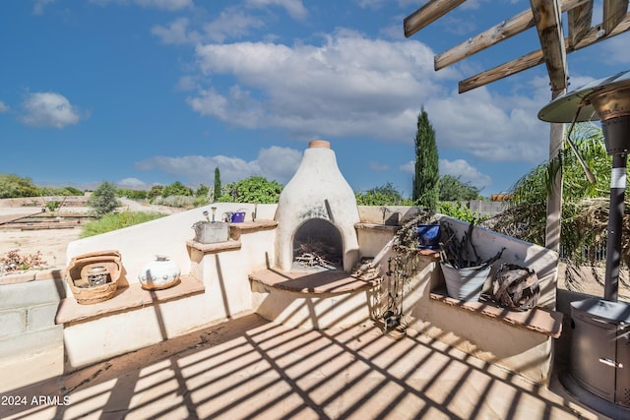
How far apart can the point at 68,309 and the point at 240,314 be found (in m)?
2.06

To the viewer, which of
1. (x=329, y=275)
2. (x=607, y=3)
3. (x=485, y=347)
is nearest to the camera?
(x=607, y=3)

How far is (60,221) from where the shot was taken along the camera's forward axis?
1120cm

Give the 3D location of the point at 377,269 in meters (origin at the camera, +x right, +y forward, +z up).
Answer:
(0.96, 4.13, -0.91)

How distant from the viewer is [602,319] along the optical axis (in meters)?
2.12

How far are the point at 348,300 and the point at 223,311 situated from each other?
1895 millimetres

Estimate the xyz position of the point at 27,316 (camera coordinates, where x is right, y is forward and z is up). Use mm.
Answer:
(-3279, 3062, -1211)

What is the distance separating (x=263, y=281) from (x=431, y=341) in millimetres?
2370

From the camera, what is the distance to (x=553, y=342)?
2.59m

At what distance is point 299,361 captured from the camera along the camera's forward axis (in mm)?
2957

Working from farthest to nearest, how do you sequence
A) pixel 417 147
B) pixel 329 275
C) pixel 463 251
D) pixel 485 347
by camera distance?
pixel 417 147, pixel 329 275, pixel 463 251, pixel 485 347

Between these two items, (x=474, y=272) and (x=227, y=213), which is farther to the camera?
(x=227, y=213)

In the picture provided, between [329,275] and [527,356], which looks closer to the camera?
[527,356]

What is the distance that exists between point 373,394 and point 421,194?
648cm

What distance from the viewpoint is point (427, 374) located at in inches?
105

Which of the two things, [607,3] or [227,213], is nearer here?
[607,3]

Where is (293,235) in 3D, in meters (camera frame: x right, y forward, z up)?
(-0.35, 4.50, -0.43)

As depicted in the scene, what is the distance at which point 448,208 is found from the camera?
6188 mm

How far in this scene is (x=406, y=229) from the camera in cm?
375

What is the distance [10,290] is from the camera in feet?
9.77

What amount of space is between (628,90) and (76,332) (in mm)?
5412

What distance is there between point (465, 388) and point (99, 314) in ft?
12.6

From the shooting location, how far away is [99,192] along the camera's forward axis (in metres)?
12.8
